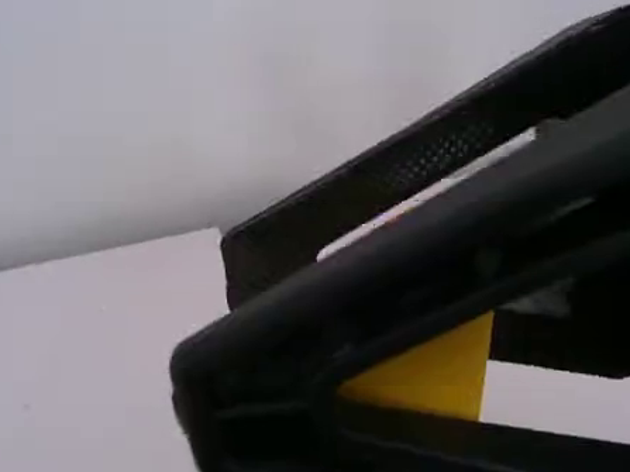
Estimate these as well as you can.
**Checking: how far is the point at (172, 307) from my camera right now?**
around 37.3cm

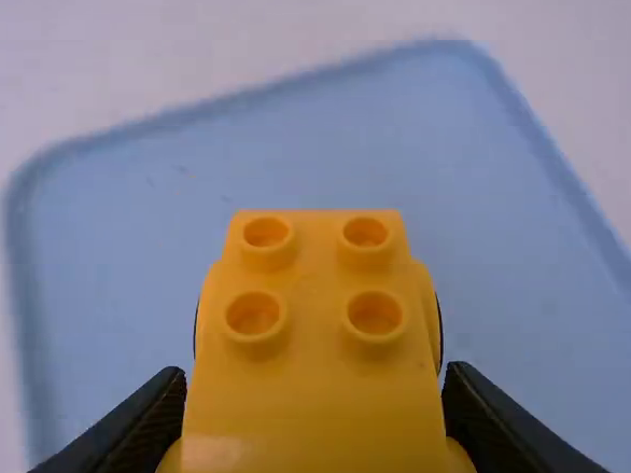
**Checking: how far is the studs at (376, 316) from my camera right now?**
around 7.8cm

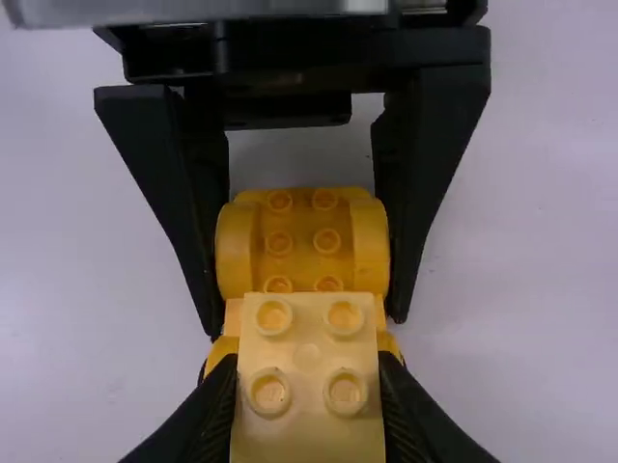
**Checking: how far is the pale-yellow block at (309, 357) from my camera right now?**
around 8.7cm

